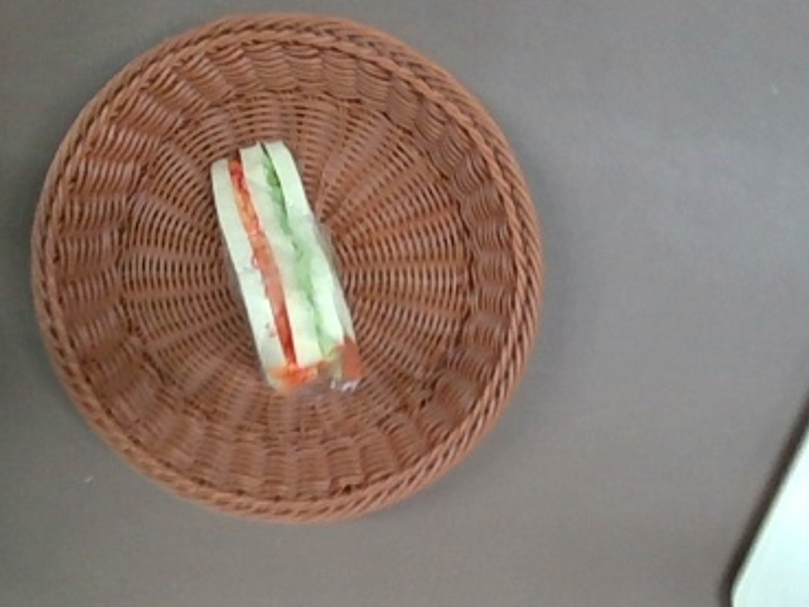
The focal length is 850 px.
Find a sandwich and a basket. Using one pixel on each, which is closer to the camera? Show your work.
Sandwich: pixel (277, 246), depth: about 45.4 cm
Basket: pixel (413, 180), depth: about 51.5 cm
Compare the depths: 45.4 < 51.5
Closer to the camera: sandwich
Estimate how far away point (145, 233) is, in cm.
52.3
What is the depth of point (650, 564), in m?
0.58
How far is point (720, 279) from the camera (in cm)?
54.1
